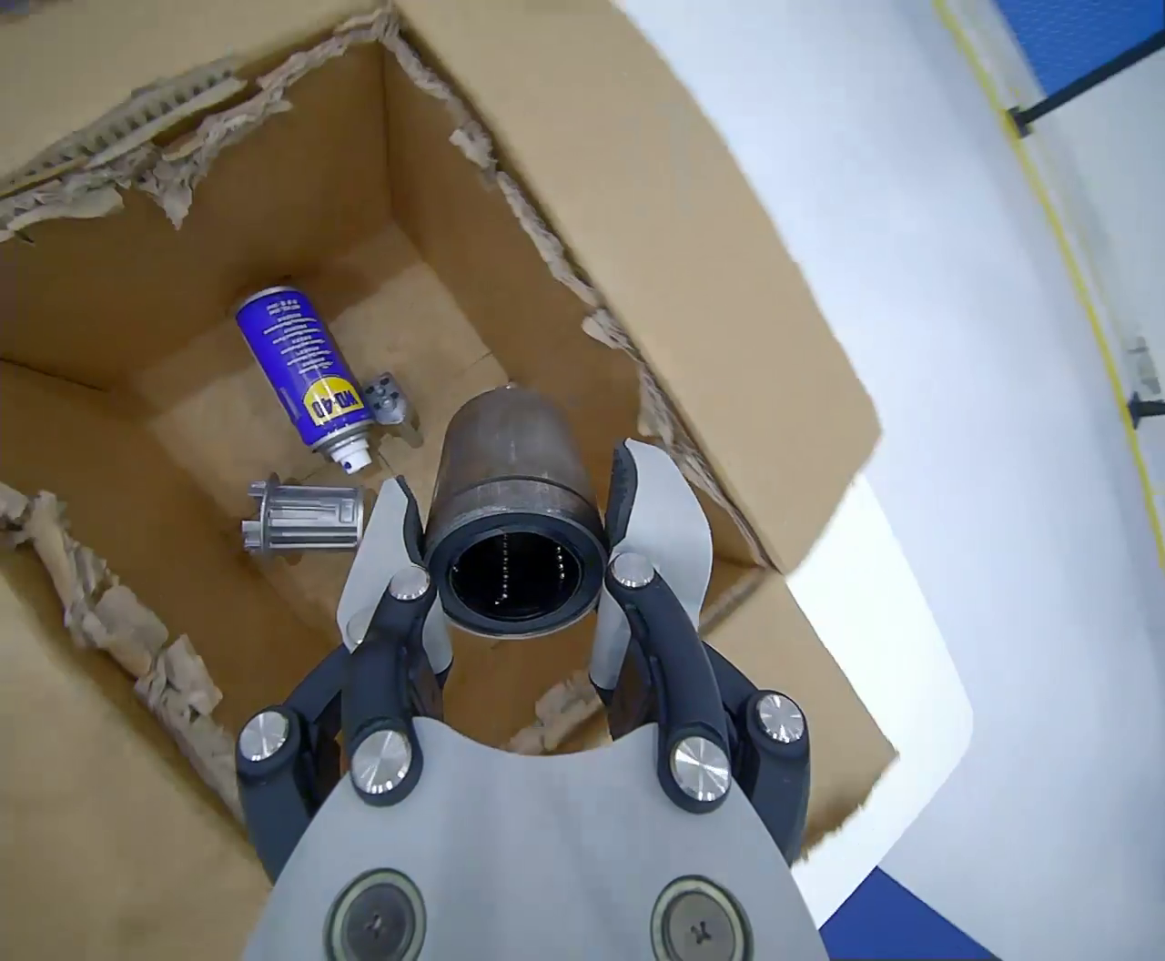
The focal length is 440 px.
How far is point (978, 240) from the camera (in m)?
1.446
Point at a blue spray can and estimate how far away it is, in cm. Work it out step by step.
Pixel: (304, 369)
Edge pixels: (261, 291), (361, 469)
Apparent span = √((361 - 261)² + (469 - 291)²) = 204 px
Physical span ≈ 12.0 cm
Depth = focal length · physical span / apparent span = 440 · 12.0 / 204 = 25.9 cm
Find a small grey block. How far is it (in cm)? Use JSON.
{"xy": [387, 395], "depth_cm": 29.7}
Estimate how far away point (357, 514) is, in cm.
27.0
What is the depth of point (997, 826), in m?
1.460
